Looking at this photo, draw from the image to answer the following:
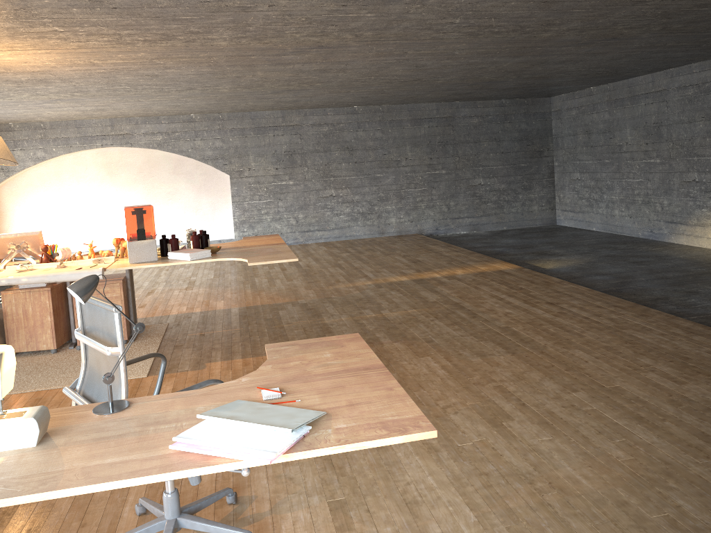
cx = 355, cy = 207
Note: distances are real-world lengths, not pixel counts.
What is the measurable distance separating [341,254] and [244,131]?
3.12 meters

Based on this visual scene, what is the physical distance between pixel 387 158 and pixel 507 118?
8.58ft

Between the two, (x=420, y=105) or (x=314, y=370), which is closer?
(x=314, y=370)

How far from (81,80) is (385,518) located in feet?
18.9

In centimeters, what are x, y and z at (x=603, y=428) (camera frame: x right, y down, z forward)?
(126, 112, 310)

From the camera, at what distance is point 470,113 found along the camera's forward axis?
1207 cm

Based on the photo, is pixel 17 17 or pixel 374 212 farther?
pixel 374 212

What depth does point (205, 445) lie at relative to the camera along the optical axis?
1486 mm

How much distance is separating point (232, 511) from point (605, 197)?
32.0ft

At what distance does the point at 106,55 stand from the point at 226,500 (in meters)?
4.10

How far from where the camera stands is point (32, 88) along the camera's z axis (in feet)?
22.6

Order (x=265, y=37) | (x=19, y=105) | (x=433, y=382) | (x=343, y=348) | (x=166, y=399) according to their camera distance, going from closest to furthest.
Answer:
(x=166, y=399) < (x=343, y=348) < (x=433, y=382) < (x=265, y=37) < (x=19, y=105)

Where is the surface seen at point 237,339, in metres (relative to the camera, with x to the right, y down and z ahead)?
(-1.01, 1.13, 5.22)

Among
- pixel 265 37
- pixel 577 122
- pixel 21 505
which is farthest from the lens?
pixel 577 122

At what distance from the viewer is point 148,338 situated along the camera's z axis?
543 cm

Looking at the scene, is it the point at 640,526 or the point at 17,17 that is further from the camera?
the point at 17,17

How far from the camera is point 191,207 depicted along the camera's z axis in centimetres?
1141

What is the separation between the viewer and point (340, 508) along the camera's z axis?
2.54 metres

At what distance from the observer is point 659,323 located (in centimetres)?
486

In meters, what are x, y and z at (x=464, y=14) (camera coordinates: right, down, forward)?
(0.84, -1.49, 4.72)

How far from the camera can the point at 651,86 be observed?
9469 mm

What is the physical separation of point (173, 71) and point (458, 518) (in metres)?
5.30

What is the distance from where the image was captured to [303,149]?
11448 mm
